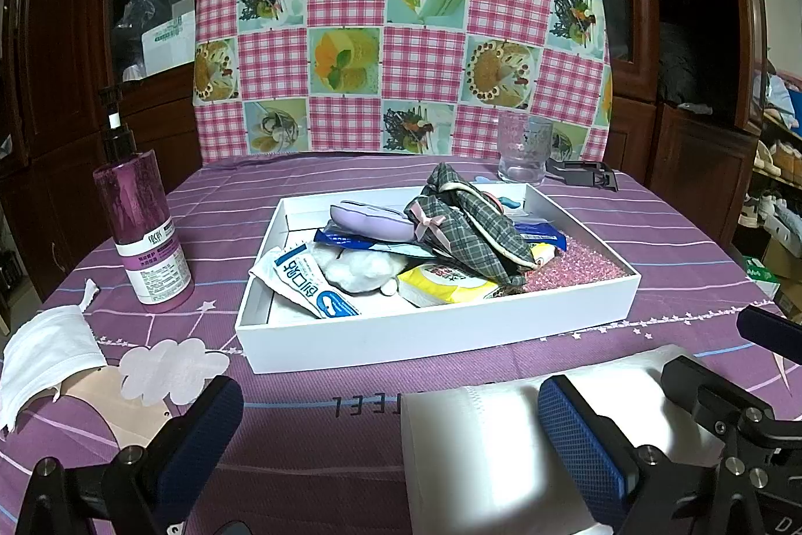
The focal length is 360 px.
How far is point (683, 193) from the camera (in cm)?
56.8
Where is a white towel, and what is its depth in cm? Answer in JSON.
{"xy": [495, 503], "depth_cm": 8.8}
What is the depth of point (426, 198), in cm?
23.9
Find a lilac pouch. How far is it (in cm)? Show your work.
Pixel: (376, 223)
Edges: (330, 213), (414, 230)
Size in pixels = √((414 - 330)² + (230 - 213)²) = 86 px
Real size ≈ 6.0 cm
Distance from the camera = focal length × real size / size in pixels = 360 × 6.0 / 86 = 25.1 cm
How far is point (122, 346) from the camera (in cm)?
22.1
